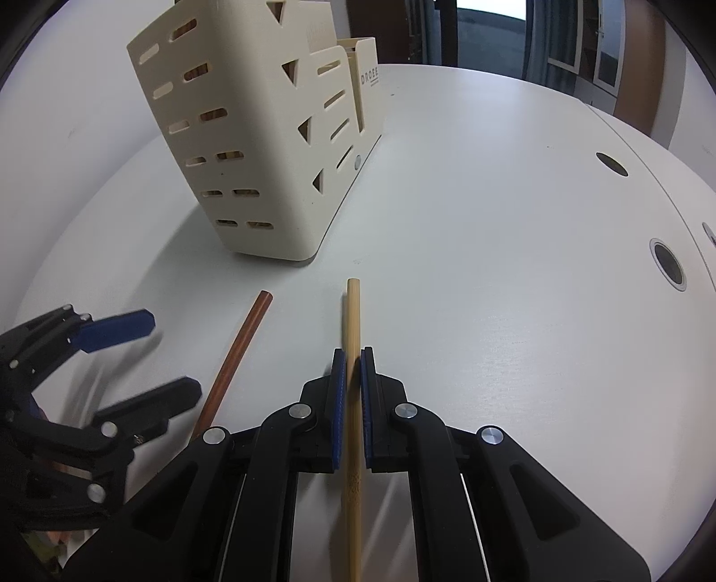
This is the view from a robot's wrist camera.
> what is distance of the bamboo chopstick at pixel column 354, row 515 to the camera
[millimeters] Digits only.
81
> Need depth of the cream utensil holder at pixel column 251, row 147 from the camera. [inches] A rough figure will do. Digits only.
4
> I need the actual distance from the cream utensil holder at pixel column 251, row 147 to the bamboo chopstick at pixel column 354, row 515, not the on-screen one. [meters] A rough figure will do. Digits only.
0.15
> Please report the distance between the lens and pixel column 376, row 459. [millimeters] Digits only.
61
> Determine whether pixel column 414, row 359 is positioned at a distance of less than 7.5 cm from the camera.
No
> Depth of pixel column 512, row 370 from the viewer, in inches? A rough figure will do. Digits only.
4
